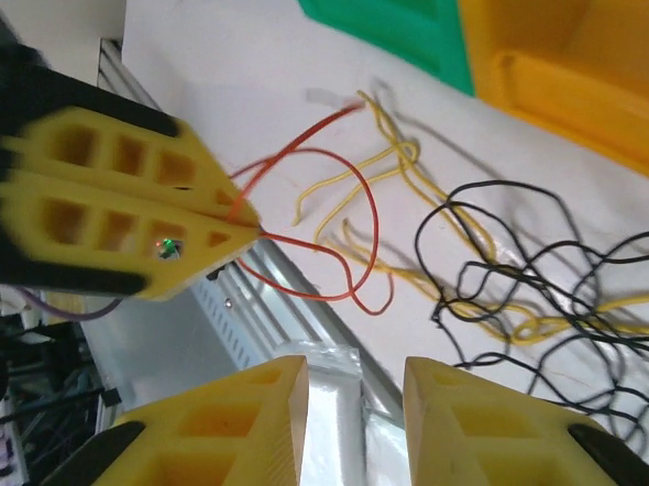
Compute the distance from the fingertips to the orange bin seen at (x=575, y=48). [cm] Answer in JSON.
Answer:
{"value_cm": 14.9}
Compute the distance from the fingertips to the green plastic end bin seen at (x=394, y=2). [cm] Answer in JSON.
Answer:
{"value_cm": 14.9}
